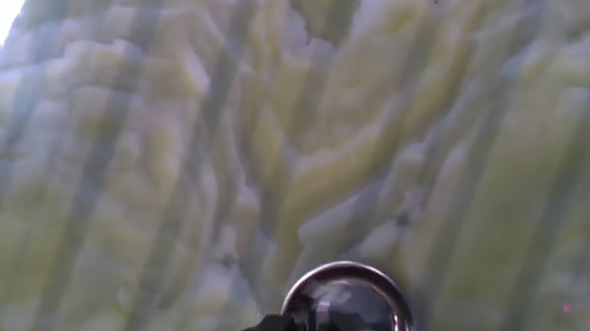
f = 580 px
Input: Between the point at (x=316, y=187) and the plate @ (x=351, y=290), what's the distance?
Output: 4.8 cm.
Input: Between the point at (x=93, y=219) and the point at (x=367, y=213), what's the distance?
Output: 12.4 cm.
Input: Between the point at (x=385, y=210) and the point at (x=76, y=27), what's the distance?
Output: 16.0 cm.
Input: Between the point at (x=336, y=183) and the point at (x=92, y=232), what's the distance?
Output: 11.3 cm.
